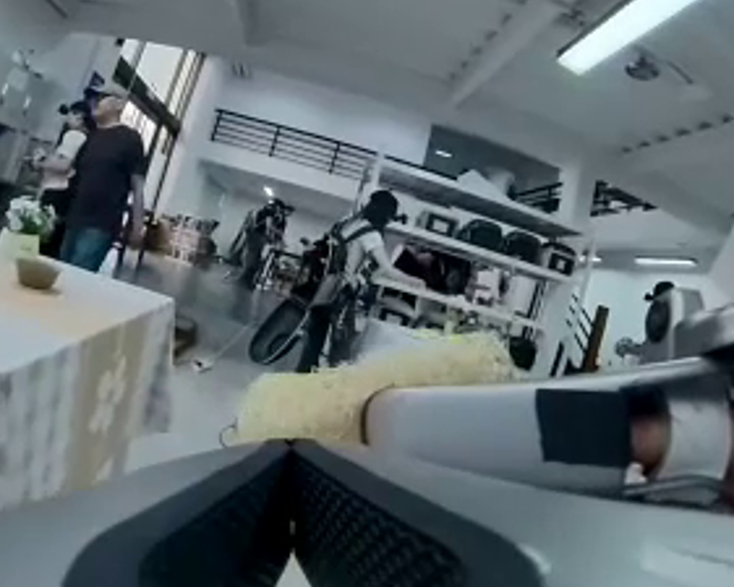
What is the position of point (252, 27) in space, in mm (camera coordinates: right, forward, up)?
(-909, 2783, 2268)

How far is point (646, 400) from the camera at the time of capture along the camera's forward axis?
0.099m

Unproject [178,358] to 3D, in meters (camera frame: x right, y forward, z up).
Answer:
(-1.388, 2.711, -0.516)

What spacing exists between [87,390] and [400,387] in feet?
2.348

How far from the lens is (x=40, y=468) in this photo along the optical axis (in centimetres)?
47.4

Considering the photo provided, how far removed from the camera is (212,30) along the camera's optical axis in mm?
2842

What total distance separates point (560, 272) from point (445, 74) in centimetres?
196.8

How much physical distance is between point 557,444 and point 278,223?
4.868m

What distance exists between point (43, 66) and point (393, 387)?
4388mm

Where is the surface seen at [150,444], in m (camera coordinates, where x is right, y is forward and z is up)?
(-0.962, 1.579, -0.722)

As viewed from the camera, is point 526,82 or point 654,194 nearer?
point 526,82

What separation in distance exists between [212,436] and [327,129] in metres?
3.906

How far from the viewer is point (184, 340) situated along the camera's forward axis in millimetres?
2908

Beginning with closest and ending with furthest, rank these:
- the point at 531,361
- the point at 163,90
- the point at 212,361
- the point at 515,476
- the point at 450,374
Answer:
the point at 515,476
the point at 450,374
the point at 212,361
the point at 531,361
the point at 163,90

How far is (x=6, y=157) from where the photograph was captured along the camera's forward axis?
83.20 inches

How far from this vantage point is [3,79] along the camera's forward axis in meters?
1.807

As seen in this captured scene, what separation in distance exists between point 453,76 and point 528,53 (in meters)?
0.803

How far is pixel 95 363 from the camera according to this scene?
0.626 metres

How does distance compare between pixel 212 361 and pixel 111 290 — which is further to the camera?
pixel 212 361

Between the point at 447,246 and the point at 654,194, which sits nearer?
the point at 447,246

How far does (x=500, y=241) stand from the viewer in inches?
121.62

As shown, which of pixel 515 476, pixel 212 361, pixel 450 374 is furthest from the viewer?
pixel 212 361

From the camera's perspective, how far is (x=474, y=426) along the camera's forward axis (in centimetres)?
11.0
